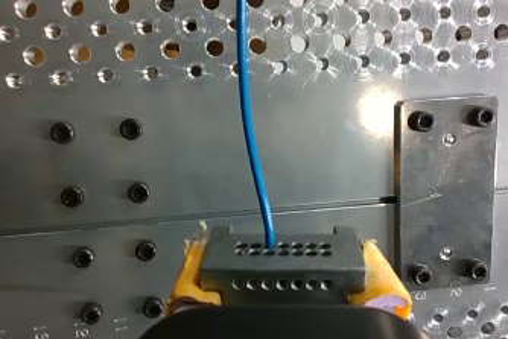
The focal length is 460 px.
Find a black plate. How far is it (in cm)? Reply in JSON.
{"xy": [444, 205], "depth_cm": 23.7}
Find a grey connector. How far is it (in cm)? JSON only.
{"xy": [282, 263], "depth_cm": 11.3}
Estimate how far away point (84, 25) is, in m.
0.204
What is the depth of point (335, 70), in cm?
22.0
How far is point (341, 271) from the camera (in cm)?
11.1
